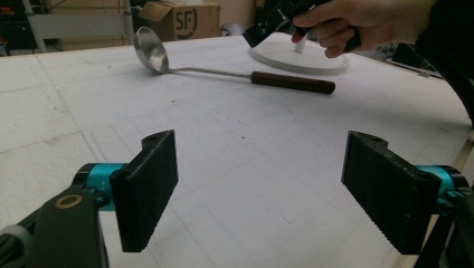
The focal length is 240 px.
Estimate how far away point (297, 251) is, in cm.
15.3
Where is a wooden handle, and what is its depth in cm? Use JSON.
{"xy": [303, 84], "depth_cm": 36.5}
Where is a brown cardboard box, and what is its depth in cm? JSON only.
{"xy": [180, 22], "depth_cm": 171.8}
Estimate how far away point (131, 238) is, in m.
0.072
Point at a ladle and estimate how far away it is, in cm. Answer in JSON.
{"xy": [150, 50], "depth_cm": 36.5}
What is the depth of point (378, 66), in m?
0.530
